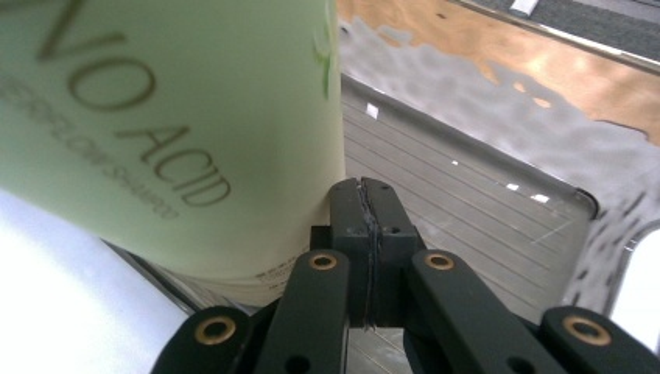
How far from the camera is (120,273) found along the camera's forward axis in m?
0.174

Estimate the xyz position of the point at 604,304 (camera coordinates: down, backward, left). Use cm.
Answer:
(4.5, -12.7, -10.4)

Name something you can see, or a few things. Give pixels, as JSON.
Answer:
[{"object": "green bottle", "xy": [172, 133]}]

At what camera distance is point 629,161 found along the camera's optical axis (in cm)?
14.8

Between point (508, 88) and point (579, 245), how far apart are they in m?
0.085

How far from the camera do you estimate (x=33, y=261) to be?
0.179 metres

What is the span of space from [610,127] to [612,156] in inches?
0.65

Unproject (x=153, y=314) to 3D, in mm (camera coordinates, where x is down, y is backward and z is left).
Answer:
(62, -164, 86)

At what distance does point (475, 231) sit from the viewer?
17.2 centimetres

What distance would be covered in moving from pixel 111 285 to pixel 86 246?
1.13 inches

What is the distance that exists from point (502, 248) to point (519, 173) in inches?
1.75

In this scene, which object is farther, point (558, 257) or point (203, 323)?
point (558, 257)

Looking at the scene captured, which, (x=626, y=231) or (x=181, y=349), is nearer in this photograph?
(x=181, y=349)

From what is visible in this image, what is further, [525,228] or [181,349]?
[525,228]

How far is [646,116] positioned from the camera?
0.437 feet

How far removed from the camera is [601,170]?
6.31 inches

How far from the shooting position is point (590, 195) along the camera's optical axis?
172mm

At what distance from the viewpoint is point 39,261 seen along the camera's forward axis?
0.588 feet
